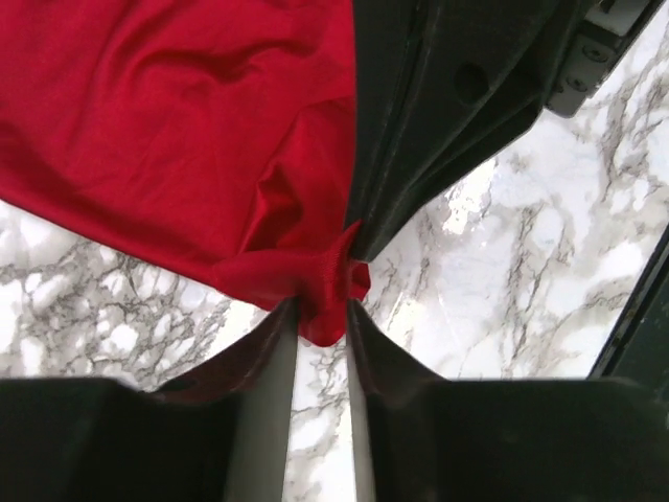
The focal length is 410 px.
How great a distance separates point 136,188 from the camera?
0.313 metres

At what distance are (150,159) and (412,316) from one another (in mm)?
240

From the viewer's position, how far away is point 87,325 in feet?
1.045

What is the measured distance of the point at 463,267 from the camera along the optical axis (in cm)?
33.5

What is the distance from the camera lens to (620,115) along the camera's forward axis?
0.337 meters

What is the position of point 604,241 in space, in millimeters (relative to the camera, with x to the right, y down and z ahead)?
(225, -13, 341)

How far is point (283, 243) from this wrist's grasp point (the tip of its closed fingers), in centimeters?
16.9

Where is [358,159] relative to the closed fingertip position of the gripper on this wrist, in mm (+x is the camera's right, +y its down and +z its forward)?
(13, -48, -27)

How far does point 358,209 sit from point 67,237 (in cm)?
28.2

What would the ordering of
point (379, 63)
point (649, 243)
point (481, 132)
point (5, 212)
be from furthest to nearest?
point (649, 243)
point (5, 212)
point (481, 132)
point (379, 63)

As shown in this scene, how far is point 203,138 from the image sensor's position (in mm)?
312

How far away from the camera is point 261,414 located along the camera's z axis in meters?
0.089

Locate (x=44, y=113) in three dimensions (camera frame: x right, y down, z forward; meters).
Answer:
(-0.222, -0.108, 0.306)

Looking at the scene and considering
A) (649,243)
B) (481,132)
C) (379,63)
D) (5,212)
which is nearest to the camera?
(379,63)

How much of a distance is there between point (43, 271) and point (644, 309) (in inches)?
19.44

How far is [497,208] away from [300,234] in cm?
16.2

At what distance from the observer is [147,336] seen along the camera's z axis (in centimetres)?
32.2

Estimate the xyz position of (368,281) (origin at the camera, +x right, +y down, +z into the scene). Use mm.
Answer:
(24, 20, 318)

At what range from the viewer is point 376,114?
0.109 meters

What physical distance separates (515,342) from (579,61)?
27.9cm

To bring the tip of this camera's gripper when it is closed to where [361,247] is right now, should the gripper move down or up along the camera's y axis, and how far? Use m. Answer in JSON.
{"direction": "up", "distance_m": 0.022}

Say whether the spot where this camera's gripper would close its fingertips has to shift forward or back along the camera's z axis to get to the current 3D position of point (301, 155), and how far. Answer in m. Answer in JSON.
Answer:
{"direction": "forward", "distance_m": 0.161}

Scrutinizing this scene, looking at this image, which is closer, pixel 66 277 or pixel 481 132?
pixel 481 132

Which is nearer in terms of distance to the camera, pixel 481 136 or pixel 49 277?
pixel 481 136

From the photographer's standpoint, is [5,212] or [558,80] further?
[5,212]

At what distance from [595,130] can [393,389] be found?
0.358 meters

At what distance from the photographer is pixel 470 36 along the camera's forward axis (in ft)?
0.263
